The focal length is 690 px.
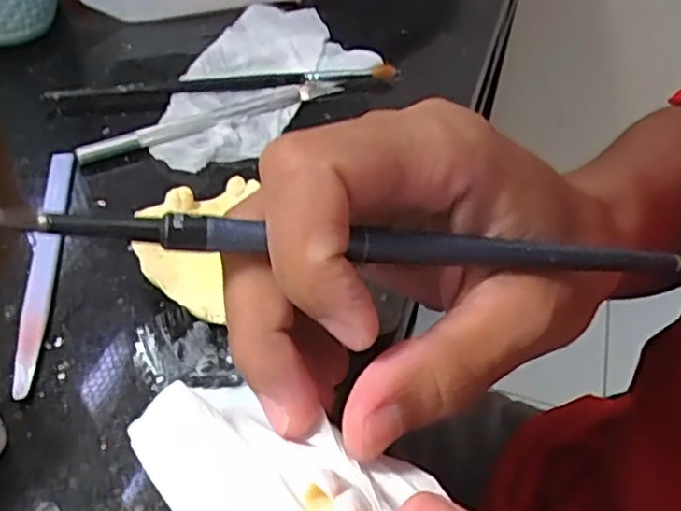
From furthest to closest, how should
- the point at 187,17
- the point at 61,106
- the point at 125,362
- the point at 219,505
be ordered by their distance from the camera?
the point at 187,17 > the point at 61,106 > the point at 125,362 > the point at 219,505

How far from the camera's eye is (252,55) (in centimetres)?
39.1

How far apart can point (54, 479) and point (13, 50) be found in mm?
287

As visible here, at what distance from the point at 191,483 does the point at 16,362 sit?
0.384 feet

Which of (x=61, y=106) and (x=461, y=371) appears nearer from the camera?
(x=461, y=371)

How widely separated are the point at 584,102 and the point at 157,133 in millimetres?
788

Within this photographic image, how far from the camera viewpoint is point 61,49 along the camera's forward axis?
16.63 inches

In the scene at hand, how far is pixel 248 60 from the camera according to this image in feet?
1.273

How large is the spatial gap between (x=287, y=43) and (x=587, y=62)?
663 millimetres

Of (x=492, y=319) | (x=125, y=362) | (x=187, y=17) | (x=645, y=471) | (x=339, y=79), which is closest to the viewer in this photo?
(x=492, y=319)

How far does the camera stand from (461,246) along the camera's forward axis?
0.168 metres

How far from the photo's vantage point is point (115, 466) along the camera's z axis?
205 millimetres

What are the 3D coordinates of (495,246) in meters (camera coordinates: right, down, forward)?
(0.038, -0.002, 0.171)

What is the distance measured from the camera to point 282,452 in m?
0.153

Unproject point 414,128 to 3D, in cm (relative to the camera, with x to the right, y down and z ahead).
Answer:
(1.6, -2.8, 15.6)

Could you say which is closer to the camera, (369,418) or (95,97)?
(369,418)

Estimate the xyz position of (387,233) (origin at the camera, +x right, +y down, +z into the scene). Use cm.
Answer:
(1.1, -0.5, 16.3)

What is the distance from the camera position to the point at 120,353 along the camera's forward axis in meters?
0.236

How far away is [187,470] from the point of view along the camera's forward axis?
0.143 metres

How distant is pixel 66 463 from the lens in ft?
0.669

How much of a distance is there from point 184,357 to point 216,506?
0.347 feet

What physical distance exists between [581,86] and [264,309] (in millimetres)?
905

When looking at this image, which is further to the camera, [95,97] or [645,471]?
[95,97]
